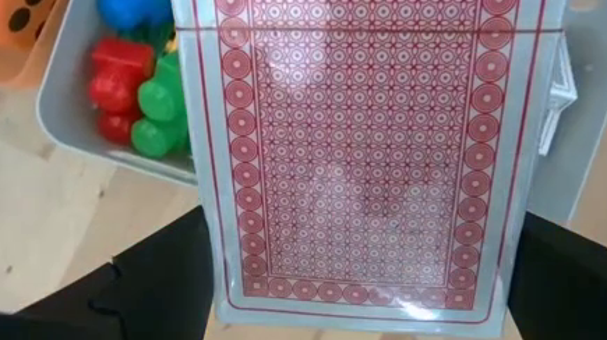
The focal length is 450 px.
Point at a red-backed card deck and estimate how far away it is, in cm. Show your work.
Position in the image: (369, 114)
Edges: (187, 111), (542, 111)
Size in pixels = 542 - 187 = 355 px
Real size ≈ 6.4 cm
Depth = focal length · real size / size in pixels = 450 · 6.4 / 355 = 8.1 cm
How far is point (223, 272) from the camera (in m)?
0.099
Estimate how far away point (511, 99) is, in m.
0.079
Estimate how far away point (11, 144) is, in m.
0.326
